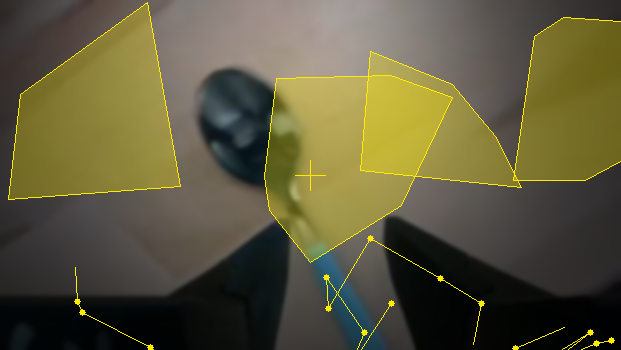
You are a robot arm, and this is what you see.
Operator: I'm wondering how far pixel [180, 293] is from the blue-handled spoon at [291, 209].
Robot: ~2.9 inches.
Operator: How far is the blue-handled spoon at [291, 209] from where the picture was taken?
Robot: ~5.1 inches.
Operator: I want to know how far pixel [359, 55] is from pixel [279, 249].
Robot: ~3.0 inches.
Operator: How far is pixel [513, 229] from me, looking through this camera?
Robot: ~6.3 inches.
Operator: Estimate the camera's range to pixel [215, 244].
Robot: ~5.1 inches.
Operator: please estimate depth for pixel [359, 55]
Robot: ~4.5 inches.
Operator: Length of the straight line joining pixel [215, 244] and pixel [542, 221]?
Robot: ~6.5 inches.
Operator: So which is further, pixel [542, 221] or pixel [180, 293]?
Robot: Pixel [542, 221].
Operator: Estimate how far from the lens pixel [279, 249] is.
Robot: ~3.2 inches.
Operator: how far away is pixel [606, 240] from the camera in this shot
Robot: ~7.0 inches.
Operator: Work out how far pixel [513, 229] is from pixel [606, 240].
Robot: ~2.6 inches.
